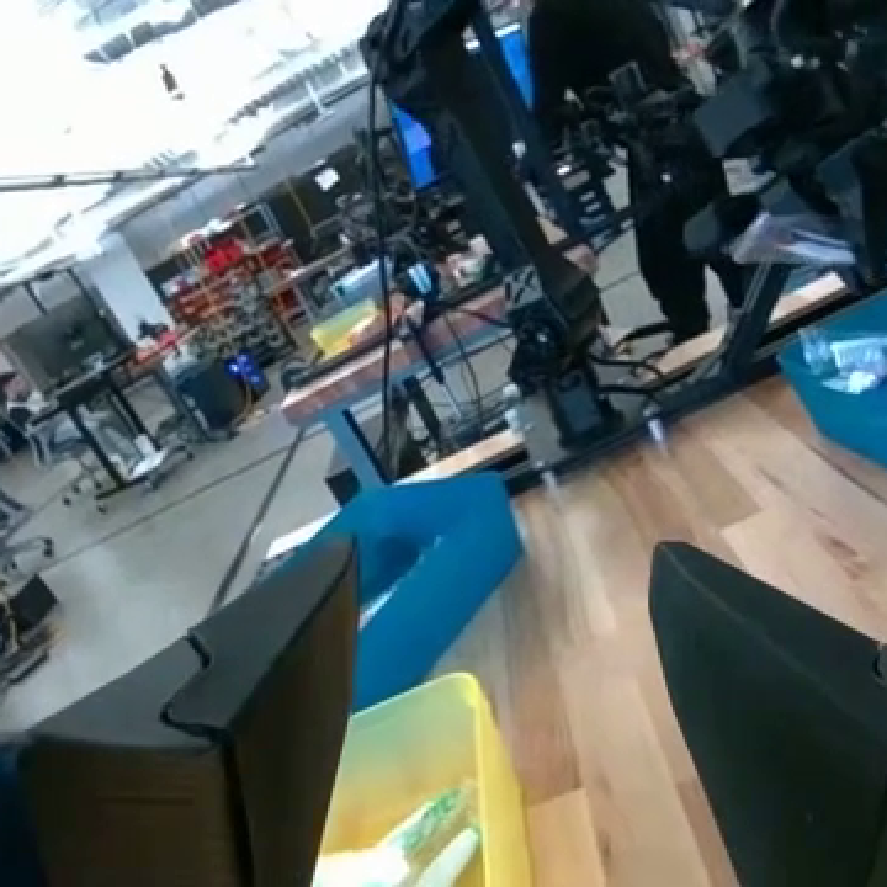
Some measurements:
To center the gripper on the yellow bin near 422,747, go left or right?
Left
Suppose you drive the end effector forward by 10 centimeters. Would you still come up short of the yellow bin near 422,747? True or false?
True
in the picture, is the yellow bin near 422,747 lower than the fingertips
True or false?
True
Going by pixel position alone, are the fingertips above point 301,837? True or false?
True
